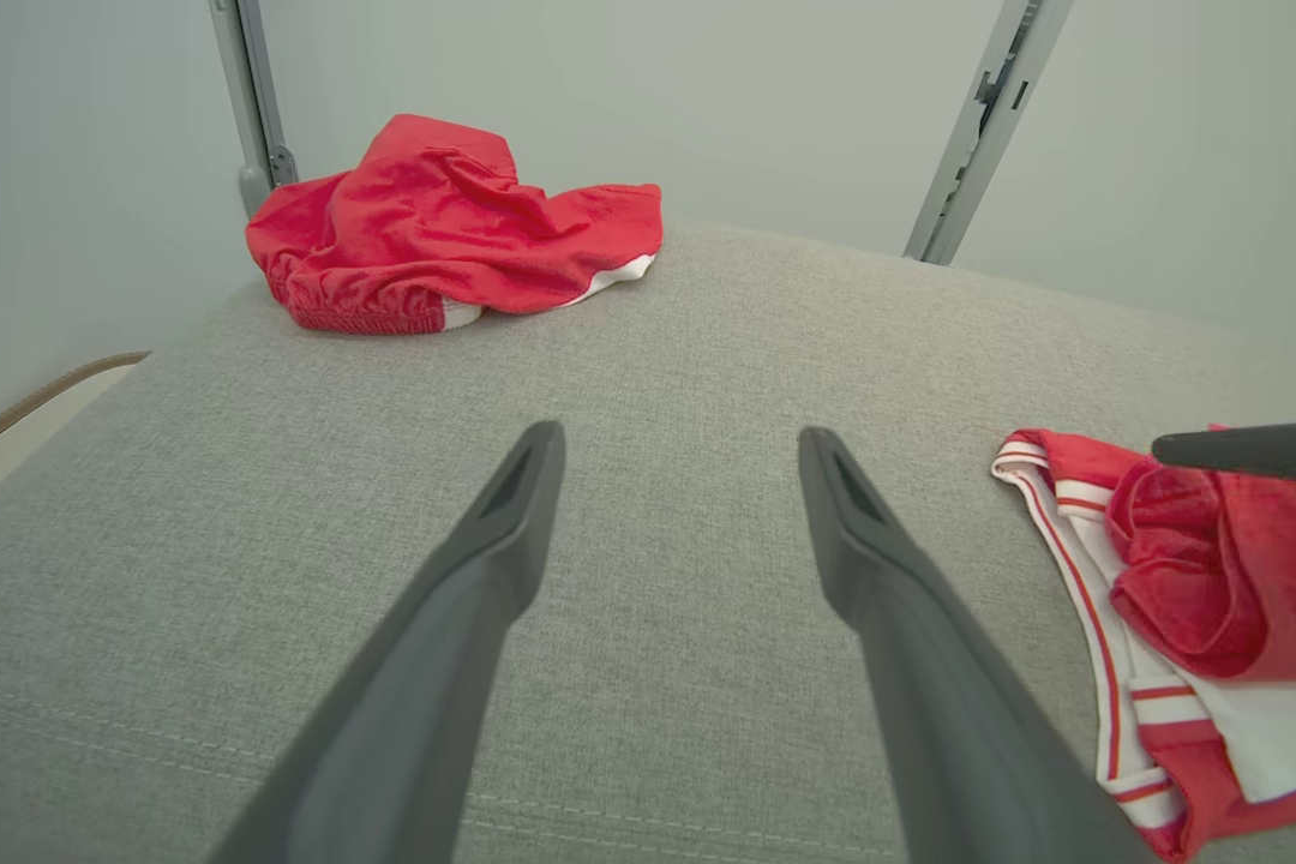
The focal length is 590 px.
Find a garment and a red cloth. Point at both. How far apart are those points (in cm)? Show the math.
Garment: at (1173, 784), depth ≈ 19.6 cm
Red cloth: at (389, 238), depth ≈ 32.5 cm
Offset in the image plane ≈ 40.3 cm
Depth offset = 32.5 - 19.6 = 12.9 cm
Distance = √(offset in the image plane² + depth offset²) = √(40.3² + 12.9²) = 42.3 cm
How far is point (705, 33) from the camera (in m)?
0.751
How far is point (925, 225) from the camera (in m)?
0.870
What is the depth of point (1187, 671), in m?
0.213
